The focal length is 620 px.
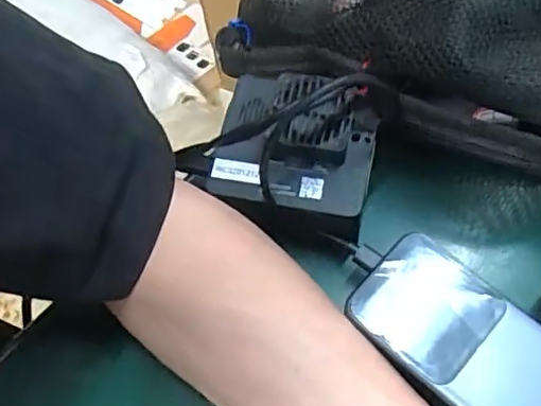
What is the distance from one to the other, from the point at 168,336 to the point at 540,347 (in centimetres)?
16.1

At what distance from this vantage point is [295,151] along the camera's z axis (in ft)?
1.047

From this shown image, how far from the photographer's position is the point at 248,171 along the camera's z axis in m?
0.309

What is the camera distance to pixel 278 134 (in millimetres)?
295

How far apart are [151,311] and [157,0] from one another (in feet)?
3.892

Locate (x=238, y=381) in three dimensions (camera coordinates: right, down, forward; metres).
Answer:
(-0.013, 0.074, 0.259)

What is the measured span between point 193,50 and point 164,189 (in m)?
1.047

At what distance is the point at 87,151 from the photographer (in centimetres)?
25.9

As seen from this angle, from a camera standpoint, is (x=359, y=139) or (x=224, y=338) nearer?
(x=224, y=338)

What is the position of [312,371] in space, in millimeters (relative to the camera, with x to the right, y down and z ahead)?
(17, 68, 249)

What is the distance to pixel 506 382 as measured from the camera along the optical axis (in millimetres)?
253

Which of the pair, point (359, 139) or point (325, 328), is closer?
point (325, 328)

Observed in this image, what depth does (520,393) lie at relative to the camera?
250 mm

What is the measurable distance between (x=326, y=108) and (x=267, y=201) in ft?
0.182

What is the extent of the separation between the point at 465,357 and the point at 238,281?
0.341 ft

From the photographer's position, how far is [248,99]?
0.334 metres

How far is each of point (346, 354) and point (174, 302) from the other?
0.075m

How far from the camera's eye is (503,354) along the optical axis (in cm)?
25.8

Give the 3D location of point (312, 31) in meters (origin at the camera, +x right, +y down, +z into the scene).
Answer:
(0.024, -0.096, 0.350)

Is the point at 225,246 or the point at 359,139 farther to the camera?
the point at 359,139

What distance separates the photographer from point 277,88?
0.324 meters
